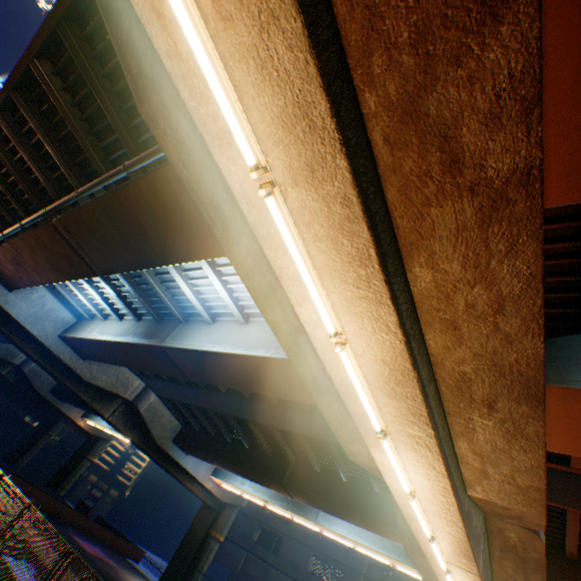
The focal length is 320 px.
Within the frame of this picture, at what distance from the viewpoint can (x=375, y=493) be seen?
50.4ft

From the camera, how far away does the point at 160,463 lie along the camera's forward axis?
24969 millimetres

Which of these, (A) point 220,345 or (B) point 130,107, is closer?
(B) point 130,107

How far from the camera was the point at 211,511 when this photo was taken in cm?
2864

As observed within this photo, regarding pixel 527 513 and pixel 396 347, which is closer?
pixel 396 347

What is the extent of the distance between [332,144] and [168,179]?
4444 mm

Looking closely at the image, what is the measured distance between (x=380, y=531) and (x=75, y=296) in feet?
65.4

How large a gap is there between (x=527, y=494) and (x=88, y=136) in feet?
44.0

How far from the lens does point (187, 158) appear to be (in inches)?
183

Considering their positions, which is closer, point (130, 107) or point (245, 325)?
point (130, 107)

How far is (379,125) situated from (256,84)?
4.16ft

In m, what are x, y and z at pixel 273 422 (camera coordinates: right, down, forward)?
(-0.94, 7.08, 16.94)

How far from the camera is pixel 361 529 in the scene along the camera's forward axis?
750 inches

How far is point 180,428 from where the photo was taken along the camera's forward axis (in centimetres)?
2447

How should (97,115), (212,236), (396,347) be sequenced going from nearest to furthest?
1. (396,347)
2. (212,236)
3. (97,115)

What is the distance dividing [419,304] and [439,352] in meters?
0.98

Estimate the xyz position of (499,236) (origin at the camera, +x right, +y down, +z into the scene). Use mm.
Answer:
(2219, -574, 3403)

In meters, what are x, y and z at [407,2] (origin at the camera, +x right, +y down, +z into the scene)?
(0.94, -2.30, 2.60)

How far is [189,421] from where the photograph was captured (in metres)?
24.7

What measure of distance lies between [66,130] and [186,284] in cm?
562

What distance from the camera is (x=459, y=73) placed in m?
2.72

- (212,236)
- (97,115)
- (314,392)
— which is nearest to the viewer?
(212,236)

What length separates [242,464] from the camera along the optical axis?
64.7ft
